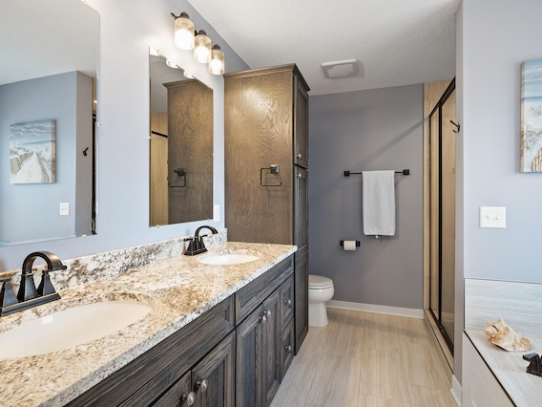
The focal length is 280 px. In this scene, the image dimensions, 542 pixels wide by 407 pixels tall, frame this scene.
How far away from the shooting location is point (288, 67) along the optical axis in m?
2.07

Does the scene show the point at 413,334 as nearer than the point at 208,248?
No

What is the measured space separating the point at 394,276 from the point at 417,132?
1565 mm

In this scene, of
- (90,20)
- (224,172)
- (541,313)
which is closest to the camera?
(90,20)

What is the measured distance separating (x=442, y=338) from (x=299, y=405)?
1.44 m

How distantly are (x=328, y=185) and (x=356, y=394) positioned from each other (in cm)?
204

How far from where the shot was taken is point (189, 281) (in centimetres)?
114

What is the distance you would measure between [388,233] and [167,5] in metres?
2.71

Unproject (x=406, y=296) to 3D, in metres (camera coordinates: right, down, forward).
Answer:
(1.45, 1.00, 2.98)

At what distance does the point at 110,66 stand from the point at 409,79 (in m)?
2.75

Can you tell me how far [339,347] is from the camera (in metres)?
2.37

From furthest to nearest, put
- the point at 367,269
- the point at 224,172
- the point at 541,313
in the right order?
the point at 367,269 > the point at 224,172 > the point at 541,313

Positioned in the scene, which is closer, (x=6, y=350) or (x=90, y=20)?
(x=6, y=350)

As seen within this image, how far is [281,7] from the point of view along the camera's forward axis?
183cm

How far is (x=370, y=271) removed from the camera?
3092mm

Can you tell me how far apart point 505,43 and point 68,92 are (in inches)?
87.9

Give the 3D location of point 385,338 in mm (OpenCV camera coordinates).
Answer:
(1032, 1220, 2511)

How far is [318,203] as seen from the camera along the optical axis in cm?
329

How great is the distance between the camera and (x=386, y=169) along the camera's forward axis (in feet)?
9.97

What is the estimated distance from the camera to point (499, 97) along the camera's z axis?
1.60 m

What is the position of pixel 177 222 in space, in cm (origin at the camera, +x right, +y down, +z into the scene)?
(-57, 12, 174)

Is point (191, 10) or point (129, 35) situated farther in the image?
point (191, 10)

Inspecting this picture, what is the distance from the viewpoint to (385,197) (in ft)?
9.72
